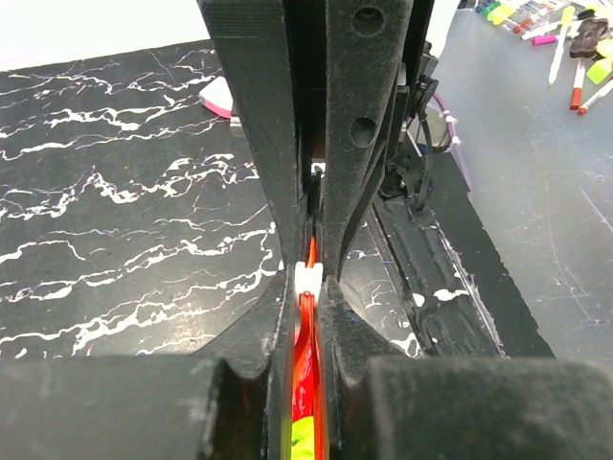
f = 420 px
tool tip to the small white slider @ x=307, y=278 - 1.1 cm
